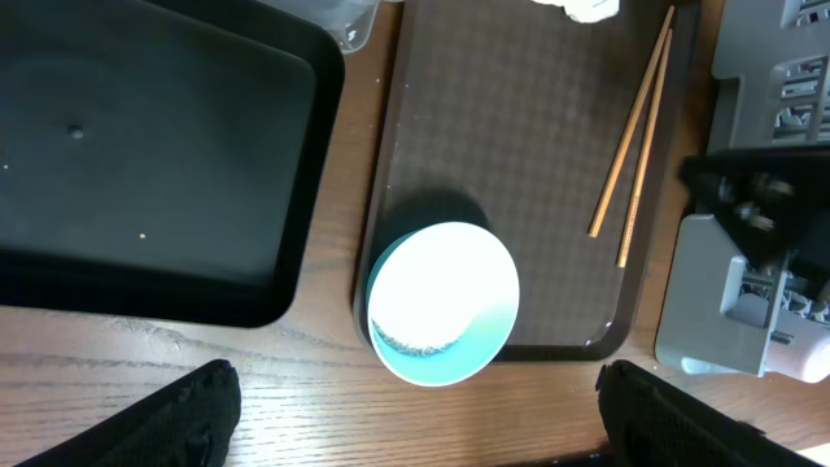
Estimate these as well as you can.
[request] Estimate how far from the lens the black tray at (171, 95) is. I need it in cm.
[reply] 25.3 centimeters
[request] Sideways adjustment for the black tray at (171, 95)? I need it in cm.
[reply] left: 14.9 centimeters
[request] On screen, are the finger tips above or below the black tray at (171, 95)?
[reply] below
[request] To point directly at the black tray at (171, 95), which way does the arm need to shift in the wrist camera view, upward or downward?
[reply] up
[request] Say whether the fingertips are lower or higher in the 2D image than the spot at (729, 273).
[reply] lower
